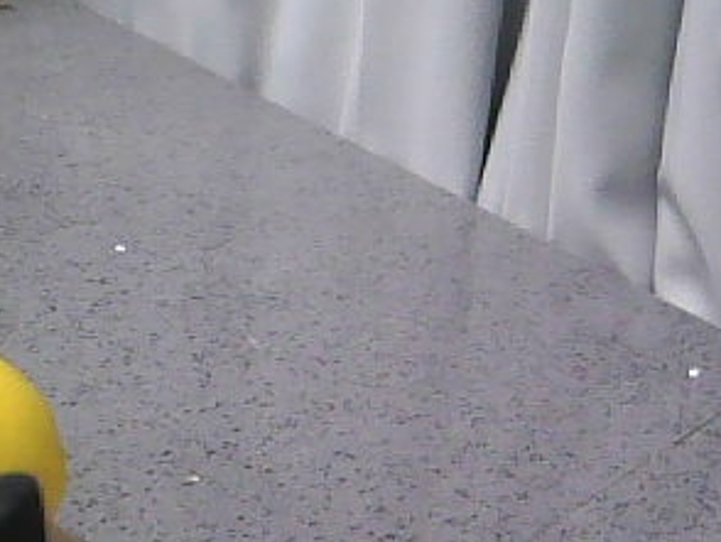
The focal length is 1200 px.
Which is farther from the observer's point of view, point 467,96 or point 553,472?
point 467,96

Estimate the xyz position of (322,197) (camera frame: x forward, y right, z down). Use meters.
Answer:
(0.644, -0.020, -0.039)

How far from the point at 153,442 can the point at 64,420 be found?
0.033m

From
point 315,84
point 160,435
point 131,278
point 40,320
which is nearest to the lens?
point 160,435

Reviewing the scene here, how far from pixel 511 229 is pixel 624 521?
0.789 feet

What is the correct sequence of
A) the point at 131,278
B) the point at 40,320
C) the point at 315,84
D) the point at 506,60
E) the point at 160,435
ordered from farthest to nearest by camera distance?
the point at 315,84
the point at 506,60
the point at 131,278
the point at 40,320
the point at 160,435

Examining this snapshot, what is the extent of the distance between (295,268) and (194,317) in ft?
0.224

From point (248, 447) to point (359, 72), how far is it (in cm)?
32.2

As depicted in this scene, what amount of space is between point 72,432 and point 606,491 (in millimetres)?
193

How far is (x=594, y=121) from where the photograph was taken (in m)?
0.582

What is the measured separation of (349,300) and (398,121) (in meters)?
0.179

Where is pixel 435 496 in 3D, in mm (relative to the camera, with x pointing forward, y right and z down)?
(429, 27, 80)

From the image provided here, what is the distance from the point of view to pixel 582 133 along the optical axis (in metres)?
0.588

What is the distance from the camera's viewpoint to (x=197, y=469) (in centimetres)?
42.6

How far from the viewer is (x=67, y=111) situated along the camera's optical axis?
0.707 m

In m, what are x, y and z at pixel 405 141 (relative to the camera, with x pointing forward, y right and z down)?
(0.693, 0.026, -0.075)

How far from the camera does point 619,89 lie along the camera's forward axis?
0.572m

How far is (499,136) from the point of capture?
651 mm

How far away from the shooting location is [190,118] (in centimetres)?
72.0

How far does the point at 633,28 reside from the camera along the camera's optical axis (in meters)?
0.559

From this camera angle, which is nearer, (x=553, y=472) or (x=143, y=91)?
(x=553, y=472)

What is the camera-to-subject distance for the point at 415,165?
0.692 metres
